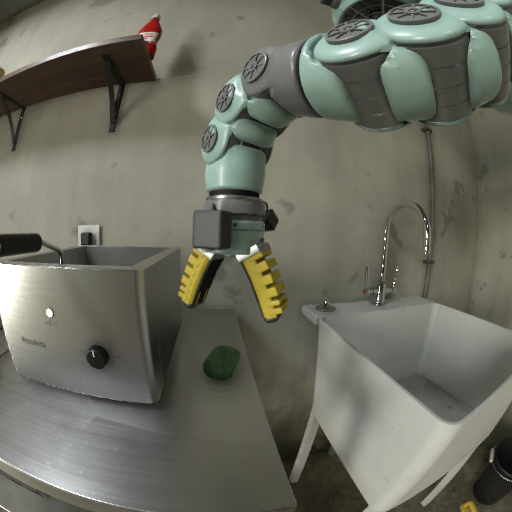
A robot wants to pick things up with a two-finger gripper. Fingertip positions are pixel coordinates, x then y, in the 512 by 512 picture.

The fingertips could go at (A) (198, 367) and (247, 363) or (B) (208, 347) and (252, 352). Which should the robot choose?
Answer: A

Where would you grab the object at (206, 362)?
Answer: [[201, 363], [245, 368]]

